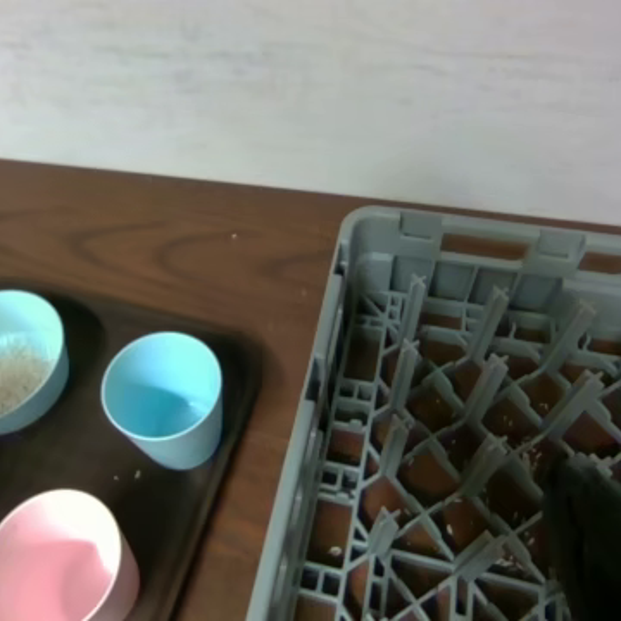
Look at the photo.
[request] How far do I need to slide sideways to line up with the bowl near [4, 319]? A rough figure will do. Say it as you would aloud.
[reply] Two hundred fifteen millimetres left.
[request] How far away from the viewer does the bowl near [4, 319] sit? A rough figure will do. Say it as you would aloud.
[reply] Four hundred sixty-nine millimetres.
